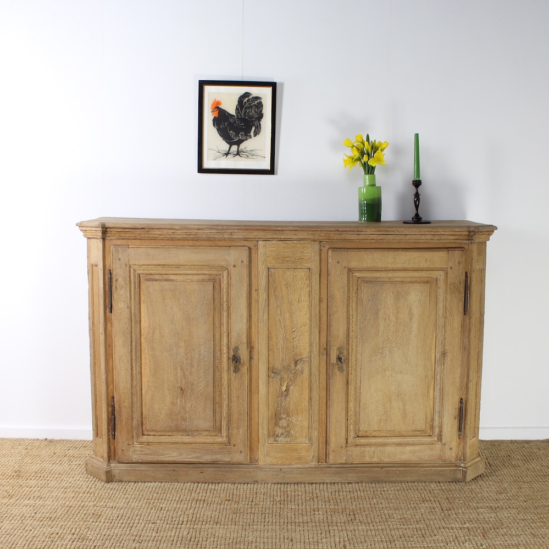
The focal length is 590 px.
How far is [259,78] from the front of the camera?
2787 millimetres

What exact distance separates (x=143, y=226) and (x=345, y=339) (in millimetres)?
954

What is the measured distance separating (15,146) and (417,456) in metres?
2.34

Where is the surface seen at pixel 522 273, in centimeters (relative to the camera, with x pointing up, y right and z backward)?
(0, 123, -294)

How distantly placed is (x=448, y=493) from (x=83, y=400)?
1778 mm

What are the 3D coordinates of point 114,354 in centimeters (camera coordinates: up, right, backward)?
(-33, -67, -249)

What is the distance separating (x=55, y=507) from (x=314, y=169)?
1.84 meters

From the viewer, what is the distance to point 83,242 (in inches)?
113

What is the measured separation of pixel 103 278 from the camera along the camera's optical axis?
8.03ft

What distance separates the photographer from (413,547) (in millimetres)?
2099

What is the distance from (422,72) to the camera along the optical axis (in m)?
2.81

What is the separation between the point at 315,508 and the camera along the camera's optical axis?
2349 mm

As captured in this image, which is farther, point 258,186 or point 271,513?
point 258,186

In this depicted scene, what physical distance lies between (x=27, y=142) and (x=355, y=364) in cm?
186

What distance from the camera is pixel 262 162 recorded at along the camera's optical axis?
282 centimetres

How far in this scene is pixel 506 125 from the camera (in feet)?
9.35

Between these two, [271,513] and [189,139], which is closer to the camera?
[271,513]

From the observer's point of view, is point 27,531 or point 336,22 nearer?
point 27,531

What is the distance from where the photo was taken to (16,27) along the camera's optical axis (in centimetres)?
278

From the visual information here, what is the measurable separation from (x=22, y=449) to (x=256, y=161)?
1.78m

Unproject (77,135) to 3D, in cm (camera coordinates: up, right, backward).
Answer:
(66, -94, -283)
